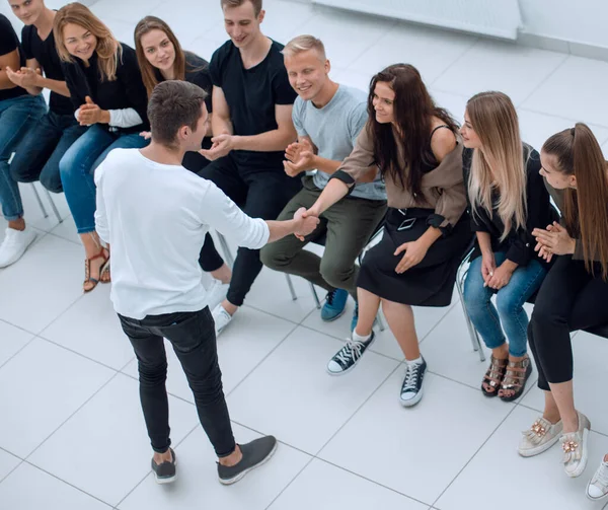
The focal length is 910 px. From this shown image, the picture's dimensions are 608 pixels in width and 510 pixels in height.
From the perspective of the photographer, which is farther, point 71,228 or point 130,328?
point 71,228

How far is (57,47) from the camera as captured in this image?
4012mm

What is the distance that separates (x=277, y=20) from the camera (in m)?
5.98

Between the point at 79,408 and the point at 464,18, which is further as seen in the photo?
the point at 464,18

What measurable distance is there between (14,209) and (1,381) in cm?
107

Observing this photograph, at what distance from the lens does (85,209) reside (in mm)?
4219

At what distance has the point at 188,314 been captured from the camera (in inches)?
112

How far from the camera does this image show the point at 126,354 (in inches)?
153

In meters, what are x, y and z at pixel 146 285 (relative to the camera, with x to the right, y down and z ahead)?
(-0.47, 0.09, 2.74)

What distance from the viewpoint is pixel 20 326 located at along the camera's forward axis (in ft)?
13.7

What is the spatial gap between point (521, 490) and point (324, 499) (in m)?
0.65

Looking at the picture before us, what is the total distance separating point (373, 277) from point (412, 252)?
0.19 m

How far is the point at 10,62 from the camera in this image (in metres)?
4.39

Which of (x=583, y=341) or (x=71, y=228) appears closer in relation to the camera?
(x=583, y=341)

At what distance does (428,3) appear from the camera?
5332mm

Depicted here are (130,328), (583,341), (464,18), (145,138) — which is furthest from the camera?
(464,18)

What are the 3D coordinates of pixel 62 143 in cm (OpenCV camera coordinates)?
(-115, -53, 434)

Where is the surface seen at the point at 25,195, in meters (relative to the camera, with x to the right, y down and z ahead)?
(-1.54, -0.33, 5.05)

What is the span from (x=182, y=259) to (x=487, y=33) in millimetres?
3096

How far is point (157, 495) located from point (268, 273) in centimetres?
125

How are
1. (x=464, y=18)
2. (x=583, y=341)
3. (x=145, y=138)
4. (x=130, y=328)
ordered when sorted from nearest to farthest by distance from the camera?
(x=130, y=328), (x=583, y=341), (x=145, y=138), (x=464, y=18)

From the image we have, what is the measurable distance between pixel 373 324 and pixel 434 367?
1.13ft

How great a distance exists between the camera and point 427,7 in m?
5.36
